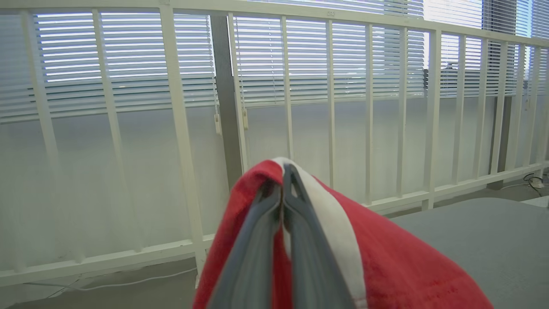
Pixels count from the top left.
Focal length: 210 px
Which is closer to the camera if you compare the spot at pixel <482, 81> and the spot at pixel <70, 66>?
The spot at pixel <70, 66>
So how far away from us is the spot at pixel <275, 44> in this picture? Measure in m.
Approx. 0.821 m
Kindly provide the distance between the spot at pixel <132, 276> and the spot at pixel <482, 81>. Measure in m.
Approx. 1.946 m
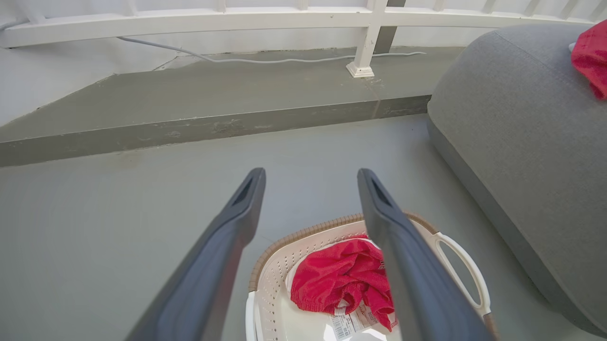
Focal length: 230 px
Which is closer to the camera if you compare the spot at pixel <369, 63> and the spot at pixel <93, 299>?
The spot at pixel <93, 299>
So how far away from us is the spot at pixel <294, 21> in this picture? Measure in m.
Approx. 0.579 m
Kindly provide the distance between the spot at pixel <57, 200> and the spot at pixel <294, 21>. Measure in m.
Approx. 0.692 m
